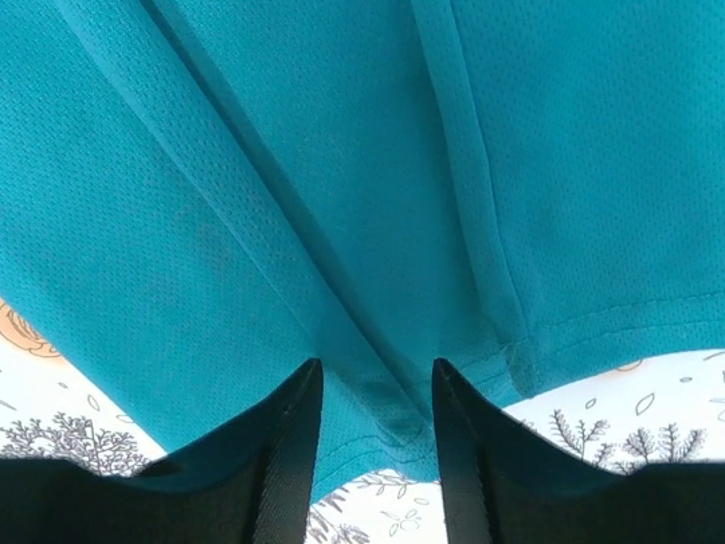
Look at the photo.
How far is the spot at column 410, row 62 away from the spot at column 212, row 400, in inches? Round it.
They're about 4 inches apart.

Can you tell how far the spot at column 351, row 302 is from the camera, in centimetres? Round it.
Roughly 15 centimetres from the viewpoint.

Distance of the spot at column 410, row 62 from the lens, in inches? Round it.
It's about 4 inches away.

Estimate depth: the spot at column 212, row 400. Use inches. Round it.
Roughly 6 inches from the viewpoint.

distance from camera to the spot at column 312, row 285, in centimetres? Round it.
14 centimetres.

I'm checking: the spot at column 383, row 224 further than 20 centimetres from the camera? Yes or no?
No

